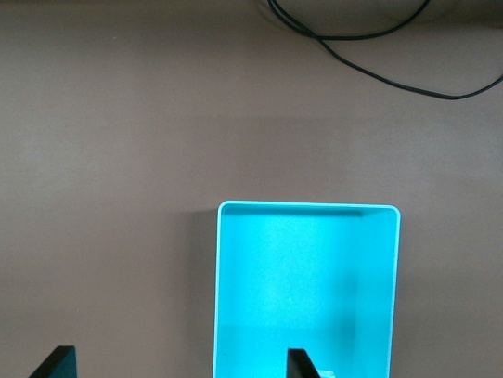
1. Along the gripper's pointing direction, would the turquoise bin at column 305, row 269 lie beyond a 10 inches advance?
yes
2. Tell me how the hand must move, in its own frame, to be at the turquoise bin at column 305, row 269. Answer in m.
0.172 meters right, 0.062 meters down, 0.409 meters forward
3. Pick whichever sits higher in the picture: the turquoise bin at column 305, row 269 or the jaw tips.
the turquoise bin at column 305, row 269
